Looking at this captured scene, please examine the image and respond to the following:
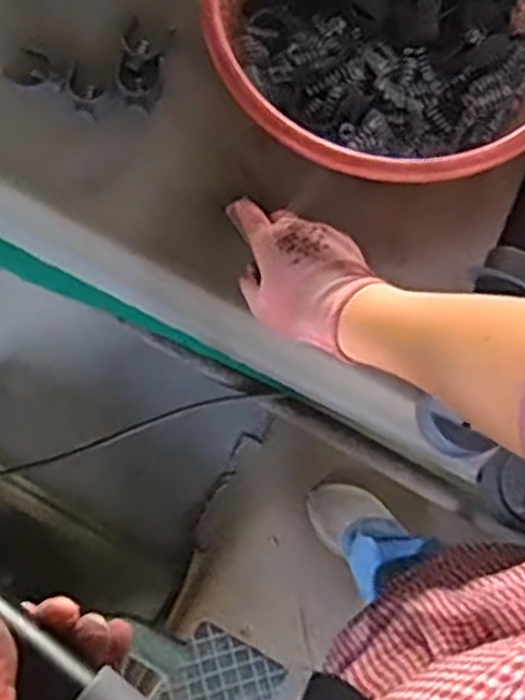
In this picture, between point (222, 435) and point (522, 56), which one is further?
point (222, 435)

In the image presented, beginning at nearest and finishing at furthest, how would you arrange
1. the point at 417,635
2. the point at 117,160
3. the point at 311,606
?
the point at 417,635 < the point at 117,160 < the point at 311,606

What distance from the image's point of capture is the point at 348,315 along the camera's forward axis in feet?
1.72

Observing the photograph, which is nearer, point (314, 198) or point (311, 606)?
point (314, 198)

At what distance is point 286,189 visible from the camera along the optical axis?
67.0 centimetres

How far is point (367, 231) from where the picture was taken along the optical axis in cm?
66.7

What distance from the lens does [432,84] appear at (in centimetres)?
66.8

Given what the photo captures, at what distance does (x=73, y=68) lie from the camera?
68.0 centimetres

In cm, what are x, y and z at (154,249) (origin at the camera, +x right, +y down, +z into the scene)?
(-9.1, -8.5, 66.8)

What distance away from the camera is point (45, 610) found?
393 millimetres

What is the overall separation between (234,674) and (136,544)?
0.27 metres

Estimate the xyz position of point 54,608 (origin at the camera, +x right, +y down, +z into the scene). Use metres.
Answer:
(-0.101, 0.124, 0.395)

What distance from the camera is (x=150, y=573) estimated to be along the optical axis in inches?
51.50

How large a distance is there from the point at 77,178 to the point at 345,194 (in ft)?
0.74

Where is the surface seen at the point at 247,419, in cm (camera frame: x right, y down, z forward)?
(-2.7, 11.6, 138.7)

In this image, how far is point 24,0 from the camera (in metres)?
0.69

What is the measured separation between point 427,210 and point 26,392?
92.4 cm

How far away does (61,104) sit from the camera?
2.218 ft

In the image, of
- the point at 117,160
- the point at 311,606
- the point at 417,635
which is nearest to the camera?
the point at 417,635

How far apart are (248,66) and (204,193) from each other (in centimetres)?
11.5

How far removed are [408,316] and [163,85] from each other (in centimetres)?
33.1

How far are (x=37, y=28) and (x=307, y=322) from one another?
1.221 ft
